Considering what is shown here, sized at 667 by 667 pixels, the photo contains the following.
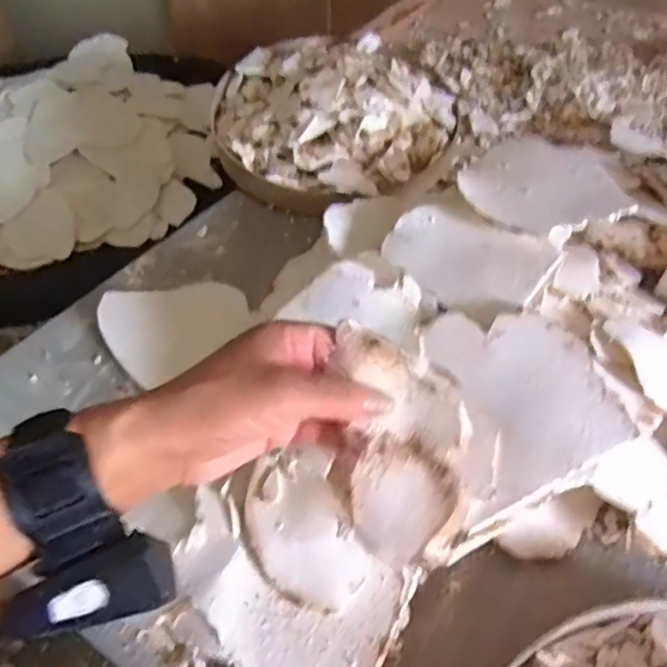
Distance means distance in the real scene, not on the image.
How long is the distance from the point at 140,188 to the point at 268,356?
0.907 meters

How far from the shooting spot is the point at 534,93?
84.6cm

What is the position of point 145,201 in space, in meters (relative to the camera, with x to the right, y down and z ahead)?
(-0.328, -0.231, 1.117)

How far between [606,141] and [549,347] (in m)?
0.424

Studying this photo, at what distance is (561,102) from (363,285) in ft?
1.608

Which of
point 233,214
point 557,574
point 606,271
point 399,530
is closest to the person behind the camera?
point 399,530

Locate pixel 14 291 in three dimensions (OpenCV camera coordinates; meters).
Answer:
(-0.540, -0.072, 1.084)

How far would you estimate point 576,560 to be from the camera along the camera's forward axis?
1.498 feet

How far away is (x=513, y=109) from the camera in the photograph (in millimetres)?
849

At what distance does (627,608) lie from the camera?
400mm

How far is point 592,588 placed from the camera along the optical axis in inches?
17.72

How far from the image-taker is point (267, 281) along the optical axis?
2.153 feet

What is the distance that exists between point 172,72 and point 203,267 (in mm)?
1249

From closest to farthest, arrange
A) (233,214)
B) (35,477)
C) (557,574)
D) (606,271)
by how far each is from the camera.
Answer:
(35,477)
(557,574)
(606,271)
(233,214)

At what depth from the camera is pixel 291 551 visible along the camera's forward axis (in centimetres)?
41.5

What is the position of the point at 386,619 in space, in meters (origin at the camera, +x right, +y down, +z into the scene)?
(0.032, 0.174, 0.390)

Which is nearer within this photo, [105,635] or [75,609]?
[75,609]

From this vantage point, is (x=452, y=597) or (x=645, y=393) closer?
(x=452, y=597)

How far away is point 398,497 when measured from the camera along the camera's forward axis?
32.2 centimetres

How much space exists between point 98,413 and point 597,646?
32.9cm

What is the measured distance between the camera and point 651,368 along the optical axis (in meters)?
0.503

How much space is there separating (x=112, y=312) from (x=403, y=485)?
0.384 meters

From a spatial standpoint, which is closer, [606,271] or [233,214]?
[606,271]
